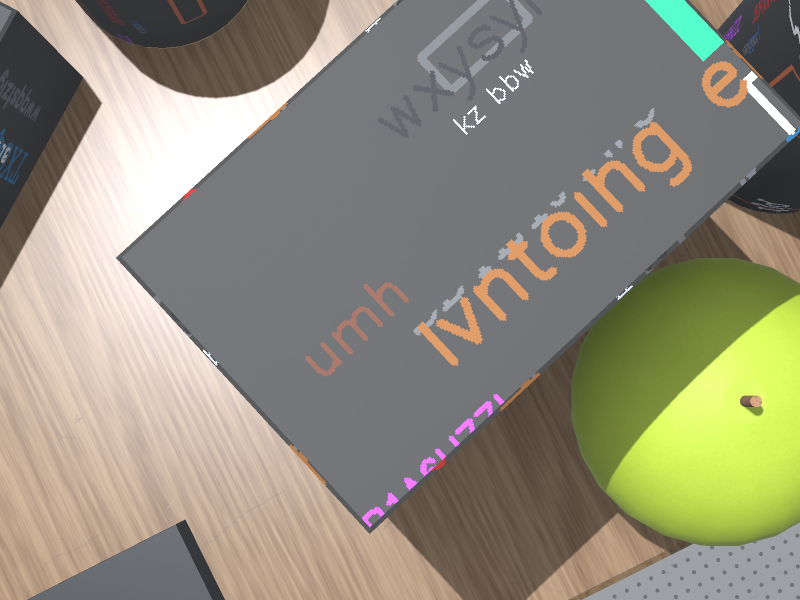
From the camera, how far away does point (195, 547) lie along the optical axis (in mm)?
388

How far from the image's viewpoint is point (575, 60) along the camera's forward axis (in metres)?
0.243

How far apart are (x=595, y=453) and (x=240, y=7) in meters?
0.150

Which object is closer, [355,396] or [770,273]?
[355,396]

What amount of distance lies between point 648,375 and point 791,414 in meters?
0.032

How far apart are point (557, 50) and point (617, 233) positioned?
3.1 centimetres

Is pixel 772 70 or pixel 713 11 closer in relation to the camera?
pixel 772 70

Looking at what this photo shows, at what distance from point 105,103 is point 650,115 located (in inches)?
7.86

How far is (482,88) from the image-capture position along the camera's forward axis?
0.798 ft

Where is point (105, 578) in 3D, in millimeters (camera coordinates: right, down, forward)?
(-74, 70, 376)

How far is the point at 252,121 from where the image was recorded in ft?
1.315

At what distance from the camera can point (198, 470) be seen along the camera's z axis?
39.5cm

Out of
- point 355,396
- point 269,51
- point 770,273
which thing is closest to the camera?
point 355,396

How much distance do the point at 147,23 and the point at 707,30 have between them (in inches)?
6.76

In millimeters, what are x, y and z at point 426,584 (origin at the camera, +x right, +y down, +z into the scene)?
(7, 75, 393)

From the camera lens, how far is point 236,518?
39.4cm

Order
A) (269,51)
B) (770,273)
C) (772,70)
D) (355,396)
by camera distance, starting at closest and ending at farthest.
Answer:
(355,396)
(772,70)
(770,273)
(269,51)

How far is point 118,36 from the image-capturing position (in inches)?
15.54

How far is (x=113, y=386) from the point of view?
0.396 meters

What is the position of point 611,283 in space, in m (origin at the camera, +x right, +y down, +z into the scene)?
(0.034, -0.003, 0.241)

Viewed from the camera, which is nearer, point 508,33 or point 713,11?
point 508,33

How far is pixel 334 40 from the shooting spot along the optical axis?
0.402 metres

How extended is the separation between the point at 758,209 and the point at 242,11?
0.147 metres
